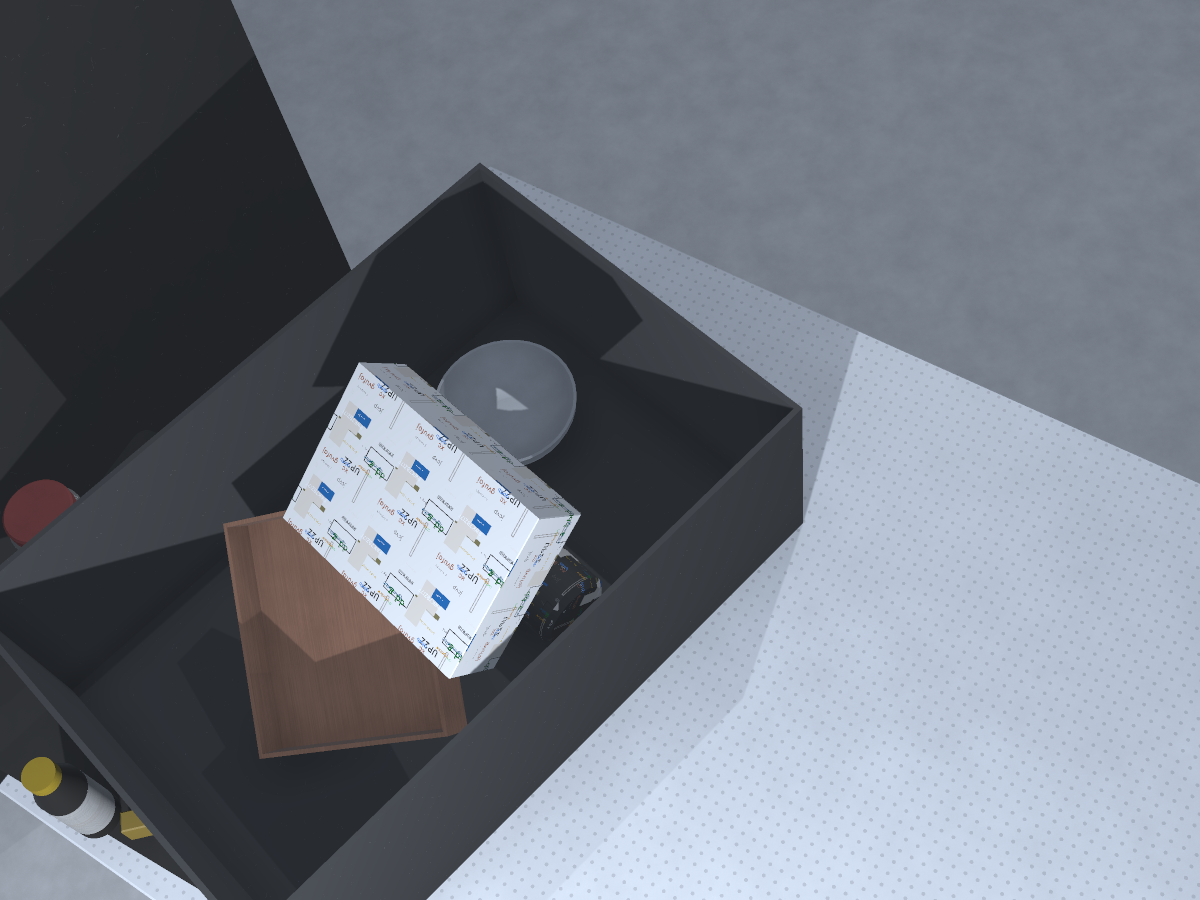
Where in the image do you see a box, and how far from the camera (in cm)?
(429, 517), 122.5 cm

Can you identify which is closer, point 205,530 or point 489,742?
point 489,742

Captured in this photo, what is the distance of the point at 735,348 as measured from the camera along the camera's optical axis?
1575 millimetres

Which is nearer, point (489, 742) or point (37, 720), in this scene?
point (489, 742)

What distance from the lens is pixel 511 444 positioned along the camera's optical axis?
1.543m

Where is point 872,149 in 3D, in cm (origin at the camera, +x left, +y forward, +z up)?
(-45.6, 259.2, 50.3)

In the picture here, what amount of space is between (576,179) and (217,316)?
82.0 centimetres

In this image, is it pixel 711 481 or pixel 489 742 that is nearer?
pixel 489 742

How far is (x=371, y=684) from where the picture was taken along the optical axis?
4.492 feet

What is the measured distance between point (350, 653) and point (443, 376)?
0.310 meters

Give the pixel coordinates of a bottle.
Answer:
[72, 797]

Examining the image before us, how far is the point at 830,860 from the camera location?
1.320m

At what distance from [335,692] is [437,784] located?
0.222 metres

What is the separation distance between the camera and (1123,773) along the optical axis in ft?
4.351

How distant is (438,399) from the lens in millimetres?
1277

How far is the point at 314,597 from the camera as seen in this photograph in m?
1.397

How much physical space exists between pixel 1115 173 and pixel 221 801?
179.0 centimetres

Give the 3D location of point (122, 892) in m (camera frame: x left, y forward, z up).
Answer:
(0.658, 2.135, -0.610)

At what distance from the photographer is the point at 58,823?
1417 millimetres
